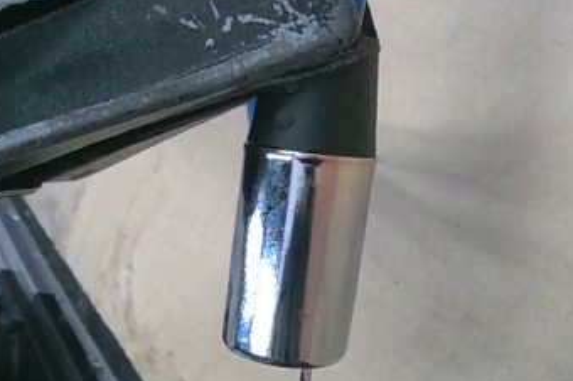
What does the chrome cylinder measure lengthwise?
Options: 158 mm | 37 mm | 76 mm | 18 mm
37 mm
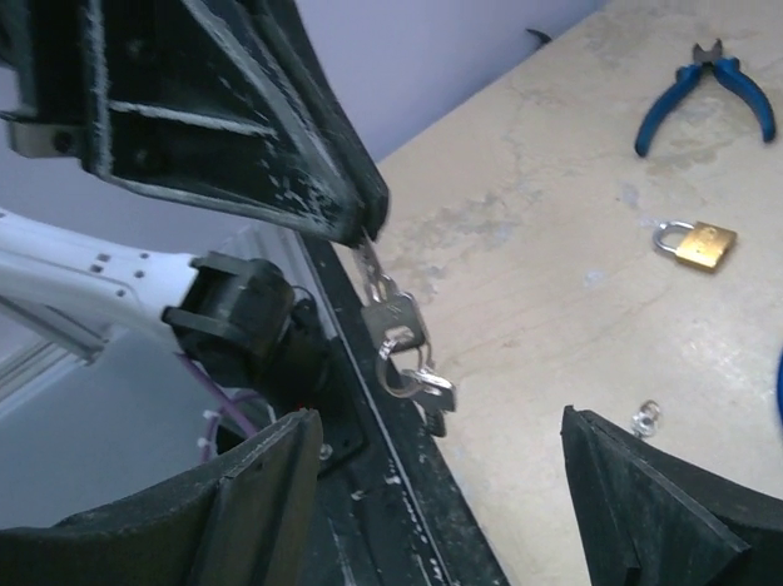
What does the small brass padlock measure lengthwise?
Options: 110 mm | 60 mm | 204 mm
60 mm
